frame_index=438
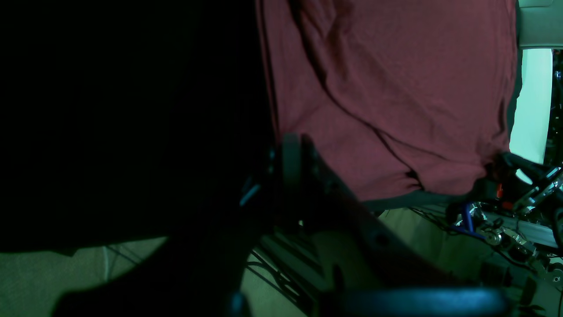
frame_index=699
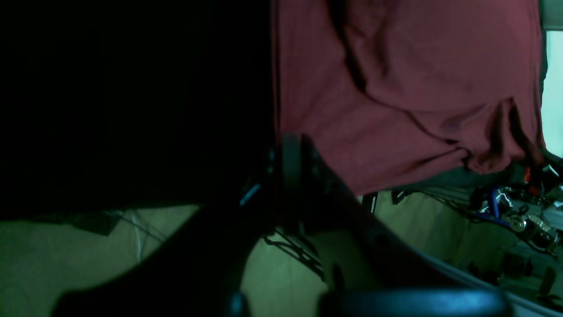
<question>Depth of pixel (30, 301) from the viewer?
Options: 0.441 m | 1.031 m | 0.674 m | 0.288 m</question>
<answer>0.674 m</answer>
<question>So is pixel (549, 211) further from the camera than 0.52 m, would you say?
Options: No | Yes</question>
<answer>Yes</answer>
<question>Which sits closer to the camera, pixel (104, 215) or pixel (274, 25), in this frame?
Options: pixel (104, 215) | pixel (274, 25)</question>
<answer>pixel (274, 25)</answer>
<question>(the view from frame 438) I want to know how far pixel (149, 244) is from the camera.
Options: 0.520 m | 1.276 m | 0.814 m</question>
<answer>0.814 m</answer>
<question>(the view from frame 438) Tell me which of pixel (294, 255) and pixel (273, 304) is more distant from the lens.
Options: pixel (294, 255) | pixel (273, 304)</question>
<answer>pixel (273, 304)</answer>
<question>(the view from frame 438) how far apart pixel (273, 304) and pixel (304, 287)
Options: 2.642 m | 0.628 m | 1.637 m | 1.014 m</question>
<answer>1.014 m</answer>
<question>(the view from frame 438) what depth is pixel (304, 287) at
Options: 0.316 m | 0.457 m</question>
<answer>0.316 m</answer>
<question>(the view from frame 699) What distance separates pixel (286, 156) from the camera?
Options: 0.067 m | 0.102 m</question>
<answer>0.102 m</answer>
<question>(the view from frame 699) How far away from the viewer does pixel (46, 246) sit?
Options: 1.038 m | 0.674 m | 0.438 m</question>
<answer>0.674 m</answer>
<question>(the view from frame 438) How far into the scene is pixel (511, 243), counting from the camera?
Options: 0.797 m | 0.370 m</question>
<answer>0.797 m</answer>
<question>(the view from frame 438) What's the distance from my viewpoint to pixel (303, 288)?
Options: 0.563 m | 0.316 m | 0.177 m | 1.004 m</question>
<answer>0.316 m</answer>
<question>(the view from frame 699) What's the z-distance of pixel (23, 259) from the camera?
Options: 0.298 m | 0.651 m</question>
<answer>0.651 m</answer>
